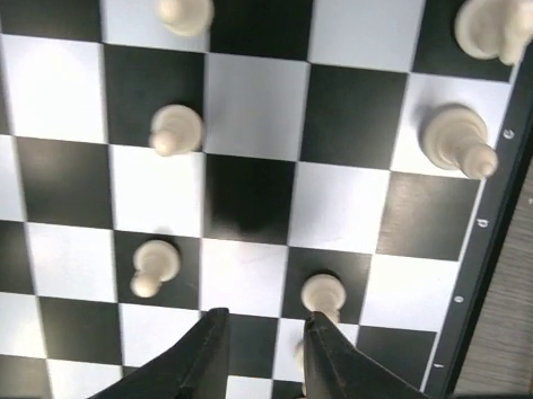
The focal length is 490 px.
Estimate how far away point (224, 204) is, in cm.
17.3
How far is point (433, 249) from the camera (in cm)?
17.8
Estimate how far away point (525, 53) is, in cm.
14.7
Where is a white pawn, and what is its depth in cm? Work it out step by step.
Location: (184, 5)
Edge pixels: (157, 9), (212, 9)
Apparent size = 212 - 157 = 55 px
True size ≈ 1.6 cm
Distance = focal length * true size / apparent size = 490 * 1.6 / 55 = 14.3 cm
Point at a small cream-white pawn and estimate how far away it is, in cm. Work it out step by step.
Location: (157, 255)
Edge pixels: (136, 268), (178, 268)
Apparent size = 178 - 136 = 42 px
True size ≈ 1.5 cm
Distance = focal length * true size / apparent size = 490 * 1.5 / 42 = 17.5 cm
